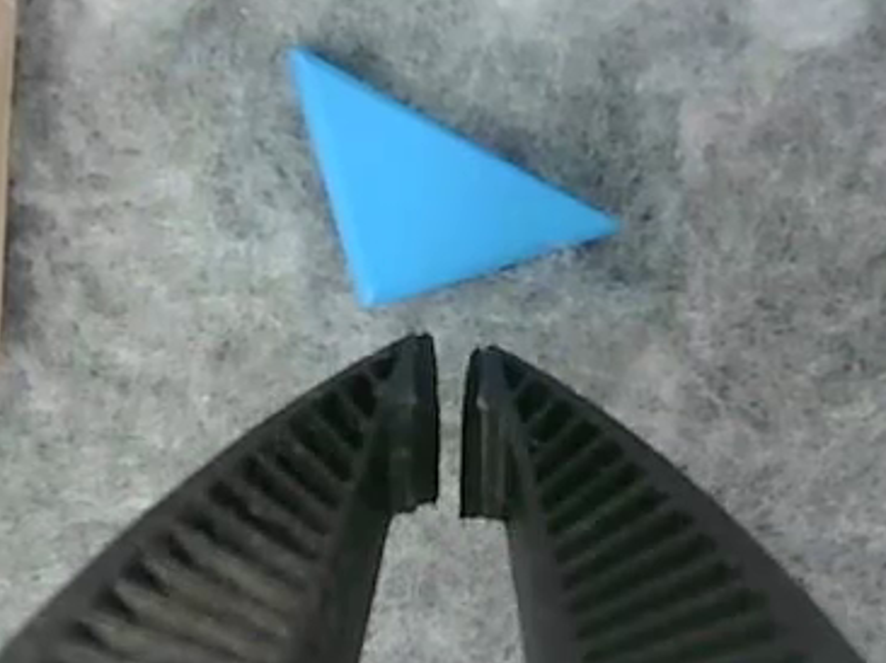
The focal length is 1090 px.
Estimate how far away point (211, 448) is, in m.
0.149
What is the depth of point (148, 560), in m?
0.093
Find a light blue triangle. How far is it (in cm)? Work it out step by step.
Position in the image: (424, 209)
Opposite edges: (362, 304), (455, 134)
Apparent size = √((455 - 362)² + (304 - 134)²) = 194 px
Real size ≈ 2.4 cm
Distance = focal length × real size / apparent size = 1090 × 2.4 / 194 = 13.5 cm
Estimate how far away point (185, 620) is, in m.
0.087
